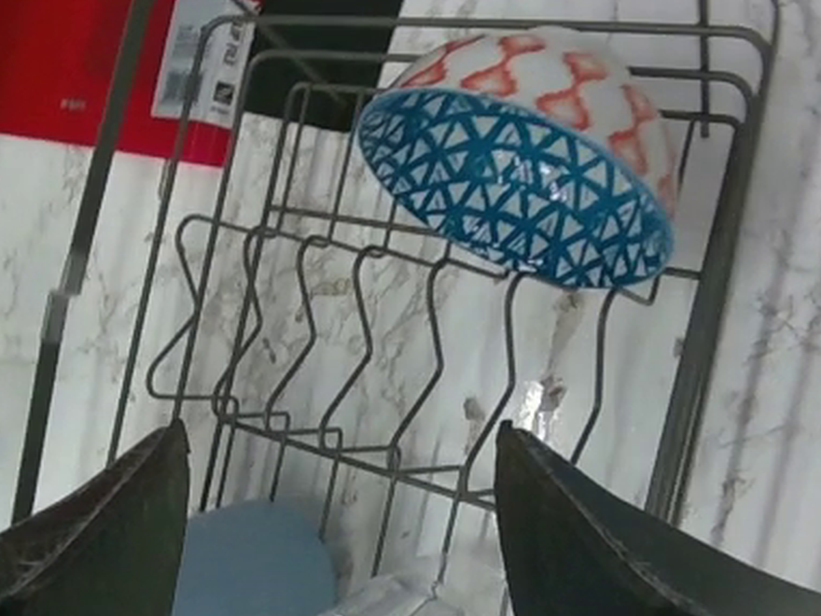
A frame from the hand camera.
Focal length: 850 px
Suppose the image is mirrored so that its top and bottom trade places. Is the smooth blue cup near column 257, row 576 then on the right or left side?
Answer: left
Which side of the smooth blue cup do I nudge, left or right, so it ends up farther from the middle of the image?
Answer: right
